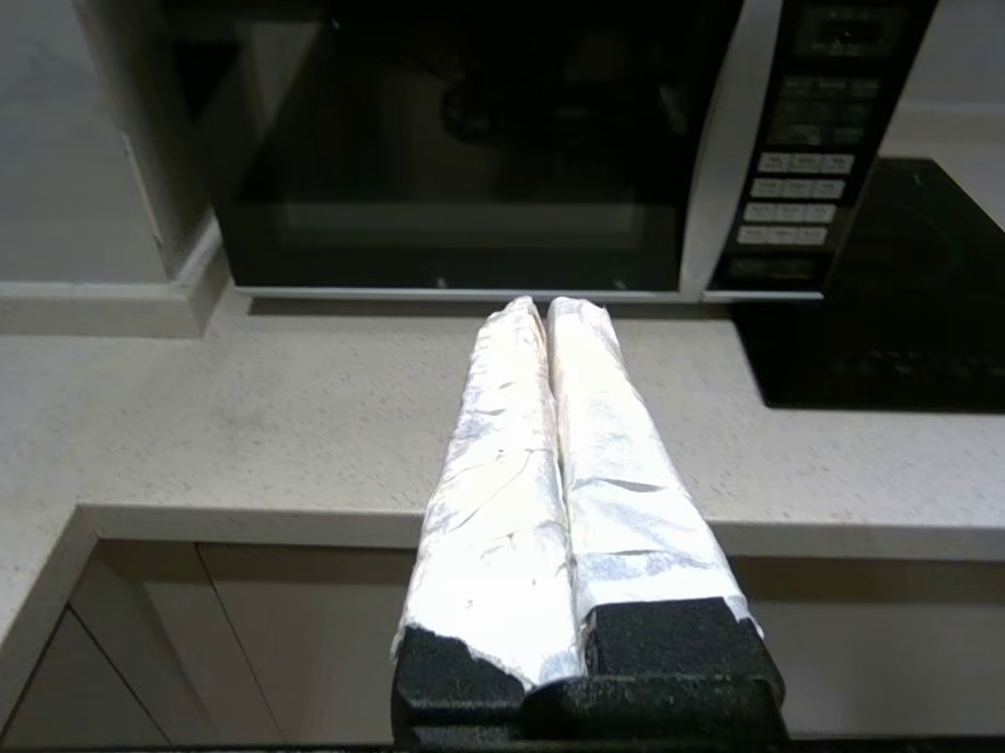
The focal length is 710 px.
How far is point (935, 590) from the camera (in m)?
0.51
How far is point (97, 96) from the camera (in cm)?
45.6
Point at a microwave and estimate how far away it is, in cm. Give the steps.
Position in the image: (495, 130)
Edge pixels: (196, 133), (884, 133)
Size in the image = 884 - 196 = 688 px
Physical size ~ 47.0 cm
Depth = focal length * physical size / size in the image = 710 * 47.0 / 688 = 48.5 cm
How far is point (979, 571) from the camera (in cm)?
49.9
